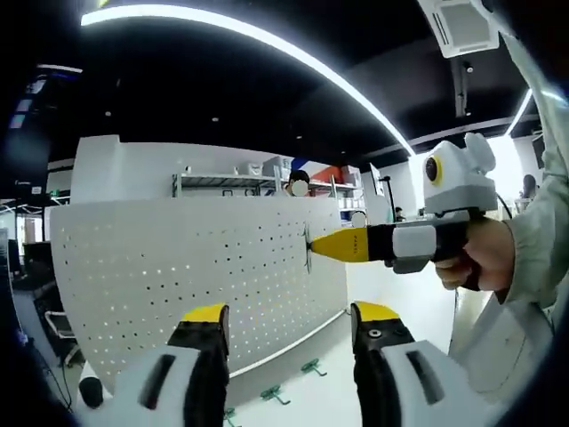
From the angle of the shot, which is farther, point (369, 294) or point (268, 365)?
point (369, 294)

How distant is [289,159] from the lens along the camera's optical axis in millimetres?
4002

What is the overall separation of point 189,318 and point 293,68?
2498 mm

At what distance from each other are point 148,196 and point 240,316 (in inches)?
101.74

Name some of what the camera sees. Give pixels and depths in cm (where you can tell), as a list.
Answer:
- board [178,285]: 25.6 cm
- white table [329,405]

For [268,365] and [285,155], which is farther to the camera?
[285,155]

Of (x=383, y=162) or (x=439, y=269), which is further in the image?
(x=383, y=162)

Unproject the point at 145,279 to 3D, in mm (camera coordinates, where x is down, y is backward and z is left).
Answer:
(97, -220, 223)

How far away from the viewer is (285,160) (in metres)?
3.40

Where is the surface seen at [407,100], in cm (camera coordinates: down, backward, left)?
(-208.7, -237.9, -213.9)

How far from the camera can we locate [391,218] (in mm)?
2126

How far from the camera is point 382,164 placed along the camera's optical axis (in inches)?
200.36

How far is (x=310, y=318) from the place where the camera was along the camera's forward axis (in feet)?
1.45

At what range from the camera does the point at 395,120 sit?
119.42 inches

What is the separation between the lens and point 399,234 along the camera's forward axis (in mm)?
112

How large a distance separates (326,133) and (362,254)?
12.438 ft

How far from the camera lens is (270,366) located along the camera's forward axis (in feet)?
1.03

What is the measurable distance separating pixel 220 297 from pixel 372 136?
449.2cm
